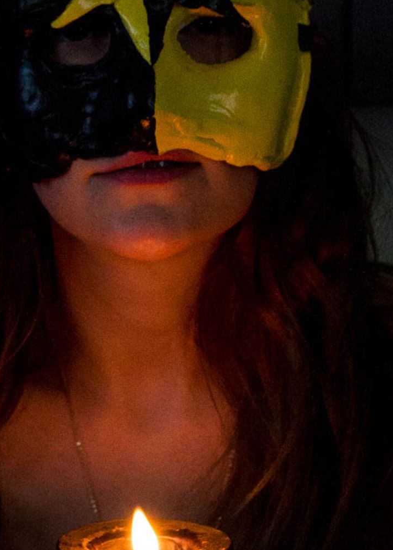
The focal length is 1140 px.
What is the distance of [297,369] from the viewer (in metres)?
1.06

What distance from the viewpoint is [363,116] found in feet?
7.41

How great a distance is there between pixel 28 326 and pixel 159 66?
0.96 feet

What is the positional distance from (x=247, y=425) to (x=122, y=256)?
0.67 feet

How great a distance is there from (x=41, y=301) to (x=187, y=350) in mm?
151

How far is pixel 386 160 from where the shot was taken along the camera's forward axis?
218 cm

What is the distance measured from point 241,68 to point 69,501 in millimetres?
424

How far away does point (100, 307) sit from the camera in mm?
1093

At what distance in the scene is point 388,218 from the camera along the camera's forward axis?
2.10m

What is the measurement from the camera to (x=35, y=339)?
3.64 ft

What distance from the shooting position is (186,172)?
0.96 metres

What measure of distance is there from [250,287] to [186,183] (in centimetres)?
19

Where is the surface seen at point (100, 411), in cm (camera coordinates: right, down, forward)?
(-9, 13, 110)

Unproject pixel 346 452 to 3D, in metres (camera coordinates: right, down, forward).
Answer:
(0.13, 0.16, 0.99)

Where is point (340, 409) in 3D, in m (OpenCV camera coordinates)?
(0.13, 0.12, 1.02)

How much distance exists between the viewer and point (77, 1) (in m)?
0.95

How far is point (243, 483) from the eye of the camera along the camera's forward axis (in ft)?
3.38

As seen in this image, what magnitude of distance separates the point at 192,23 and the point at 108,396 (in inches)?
14.3
